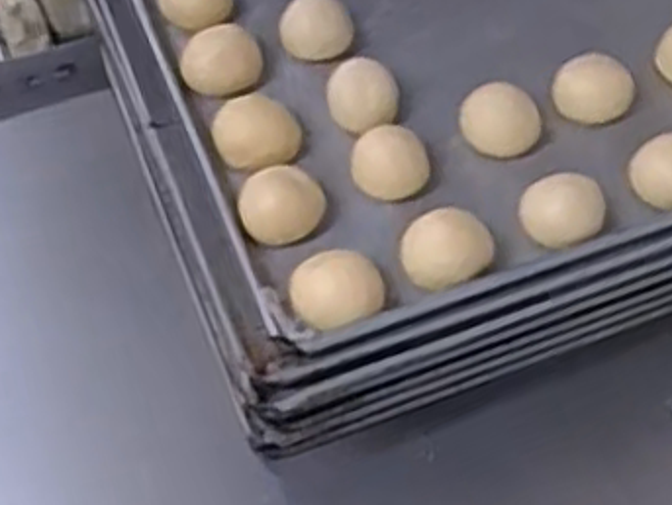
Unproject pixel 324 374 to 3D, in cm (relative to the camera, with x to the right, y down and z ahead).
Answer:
(-0.5, 5.2, 48.4)

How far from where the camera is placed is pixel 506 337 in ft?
1.78

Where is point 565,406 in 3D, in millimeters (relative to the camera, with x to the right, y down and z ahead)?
(118, 79, 582)

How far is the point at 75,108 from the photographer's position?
2.454ft

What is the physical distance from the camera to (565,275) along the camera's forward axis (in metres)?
0.50

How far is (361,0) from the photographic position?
63.4 cm

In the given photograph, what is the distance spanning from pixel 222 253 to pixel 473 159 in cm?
13.2

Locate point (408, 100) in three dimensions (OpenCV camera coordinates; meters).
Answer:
(0.037, -0.078, 0.574)

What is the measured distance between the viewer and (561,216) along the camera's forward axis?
0.50 meters

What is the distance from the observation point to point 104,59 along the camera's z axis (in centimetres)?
72.5

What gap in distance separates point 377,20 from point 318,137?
0.10 metres

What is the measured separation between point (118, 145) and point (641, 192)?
1.136 feet

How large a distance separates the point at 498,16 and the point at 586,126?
3.67 inches

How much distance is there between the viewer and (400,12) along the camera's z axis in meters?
0.63

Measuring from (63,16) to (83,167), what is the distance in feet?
0.41

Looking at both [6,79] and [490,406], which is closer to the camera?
[490,406]

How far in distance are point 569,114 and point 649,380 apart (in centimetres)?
14.9

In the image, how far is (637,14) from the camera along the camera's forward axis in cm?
62.8

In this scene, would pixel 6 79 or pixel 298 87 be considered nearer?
pixel 298 87

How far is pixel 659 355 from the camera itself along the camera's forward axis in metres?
0.60
